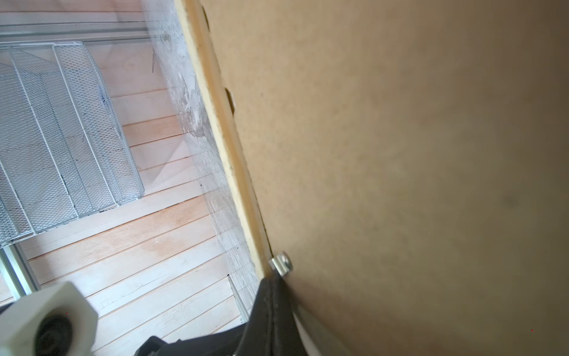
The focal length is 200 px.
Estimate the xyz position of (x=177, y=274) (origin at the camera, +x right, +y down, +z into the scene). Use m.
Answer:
(-0.290, 0.291, 0.617)

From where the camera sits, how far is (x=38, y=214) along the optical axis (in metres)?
0.46

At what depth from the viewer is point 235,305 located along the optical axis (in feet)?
2.29

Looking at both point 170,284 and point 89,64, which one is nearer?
point 89,64

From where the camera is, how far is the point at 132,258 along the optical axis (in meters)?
0.57

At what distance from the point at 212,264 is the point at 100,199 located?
358 mm

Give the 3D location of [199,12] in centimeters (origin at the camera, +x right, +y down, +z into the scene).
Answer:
(-2.8, -6.0, 7.8)

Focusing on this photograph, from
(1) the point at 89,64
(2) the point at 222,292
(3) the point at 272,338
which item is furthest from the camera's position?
(2) the point at 222,292

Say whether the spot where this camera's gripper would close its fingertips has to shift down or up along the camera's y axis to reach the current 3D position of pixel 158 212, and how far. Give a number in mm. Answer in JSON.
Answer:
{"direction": "down", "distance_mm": 54}

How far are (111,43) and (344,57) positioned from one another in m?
0.71

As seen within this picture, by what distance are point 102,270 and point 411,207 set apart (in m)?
0.74

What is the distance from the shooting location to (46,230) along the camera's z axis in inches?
18.46

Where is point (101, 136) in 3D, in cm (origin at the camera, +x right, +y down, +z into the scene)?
(-38.5, -8.2, 45.1)

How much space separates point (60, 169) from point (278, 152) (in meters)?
0.65

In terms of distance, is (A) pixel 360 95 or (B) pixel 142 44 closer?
(A) pixel 360 95

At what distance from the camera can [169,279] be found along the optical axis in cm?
60.8

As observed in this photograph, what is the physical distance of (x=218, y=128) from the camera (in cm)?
8.3

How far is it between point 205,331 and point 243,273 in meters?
0.52

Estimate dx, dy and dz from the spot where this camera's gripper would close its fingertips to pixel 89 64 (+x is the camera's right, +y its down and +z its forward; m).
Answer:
(-0.387, -0.272, 0.330)

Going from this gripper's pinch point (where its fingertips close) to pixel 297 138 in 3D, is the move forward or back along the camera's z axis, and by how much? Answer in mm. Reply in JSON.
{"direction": "back", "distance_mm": 40}

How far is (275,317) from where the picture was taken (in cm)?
6.8

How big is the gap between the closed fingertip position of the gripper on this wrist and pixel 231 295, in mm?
699

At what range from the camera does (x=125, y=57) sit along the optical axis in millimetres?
536

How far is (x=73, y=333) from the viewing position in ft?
0.30

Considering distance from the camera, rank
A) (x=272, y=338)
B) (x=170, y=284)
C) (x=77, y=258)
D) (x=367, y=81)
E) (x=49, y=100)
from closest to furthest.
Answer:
(x=367, y=81) → (x=272, y=338) → (x=49, y=100) → (x=77, y=258) → (x=170, y=284)

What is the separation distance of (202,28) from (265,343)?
0.11m

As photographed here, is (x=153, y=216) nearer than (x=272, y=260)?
No
